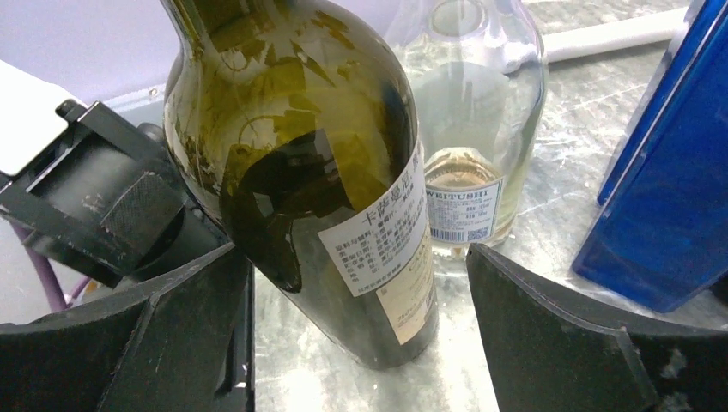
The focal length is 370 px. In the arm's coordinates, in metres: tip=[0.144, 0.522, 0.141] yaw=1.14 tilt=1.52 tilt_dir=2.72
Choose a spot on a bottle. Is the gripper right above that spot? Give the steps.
Bottle: pixel (292, 120)
Where the gripper would land: (356, 251)
Offset right in the picture: about 0.002 m
Offset up in the picture: about -0.008 m (measured in the arm's xy plane; from this camera angle, the point appears above the landing spot)
Picture right, in the arm's axes = (cos(yaw), sin(yaw)) = (cos(1.14), sin(1.14)) = (0.418, 0.909)
Picture up, in the arm's axes = (-sin(yaw), cos(yaw)) = (-0.909, 0.418)
Move = offset right * picture right + offset up * picture up = 0.002 * (0.418, 0.909) + (-0.008) * (-0.909, 0.418) = (0.008, -0.002) m
Goal = tip + move = (0.144, 0.522) + (0.008, -0.002) = (0.152, 0.520) m
Distance to move = sqrt(0.008^2 + (-0.002)^2) = 0.008 m
Lined up (within 0.02 m)? 0.008 < 0.02, so yes
